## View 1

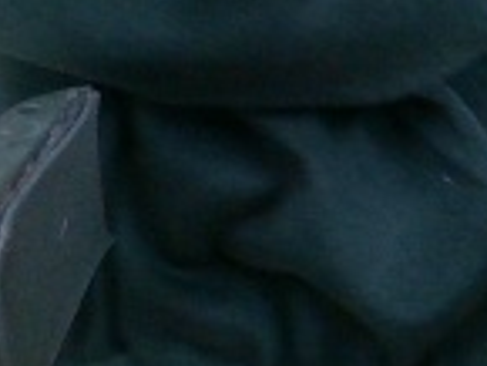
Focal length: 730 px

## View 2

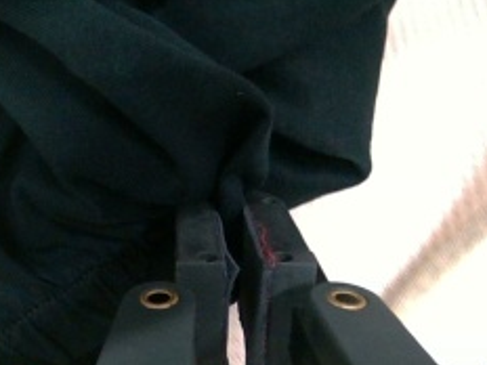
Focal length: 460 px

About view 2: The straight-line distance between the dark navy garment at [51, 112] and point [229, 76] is 37 millimetres.
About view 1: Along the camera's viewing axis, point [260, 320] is 142 millimetres out.
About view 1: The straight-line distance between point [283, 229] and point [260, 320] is 21 millimetres.
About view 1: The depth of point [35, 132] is 87 millimetres.
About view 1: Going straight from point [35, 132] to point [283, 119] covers 56 millimetres.
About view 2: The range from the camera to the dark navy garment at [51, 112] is 89 millimetres.
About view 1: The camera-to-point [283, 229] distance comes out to 131 millimetres.
